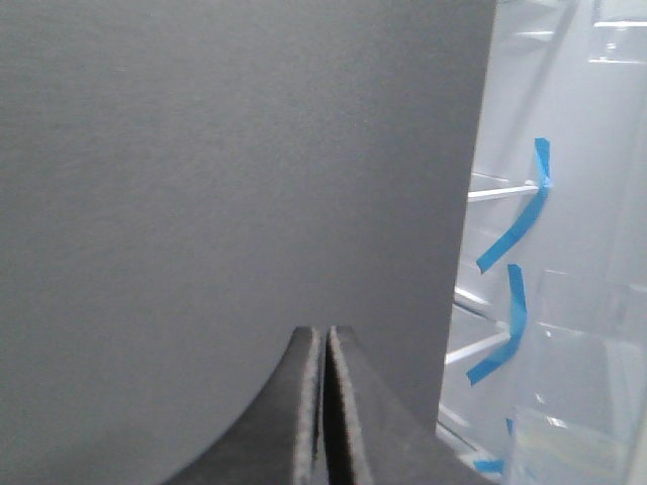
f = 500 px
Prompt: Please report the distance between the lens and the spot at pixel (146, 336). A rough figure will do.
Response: 25 cm or so.

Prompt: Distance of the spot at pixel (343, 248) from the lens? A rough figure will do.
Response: That's 32 cm.

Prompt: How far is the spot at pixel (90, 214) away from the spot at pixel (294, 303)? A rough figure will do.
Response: About 13 cm, straight-line.

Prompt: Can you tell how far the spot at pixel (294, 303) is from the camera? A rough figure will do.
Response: About 31 cm.

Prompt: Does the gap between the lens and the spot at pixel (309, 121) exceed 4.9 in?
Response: Yes

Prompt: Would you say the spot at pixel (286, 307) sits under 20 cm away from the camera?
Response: No

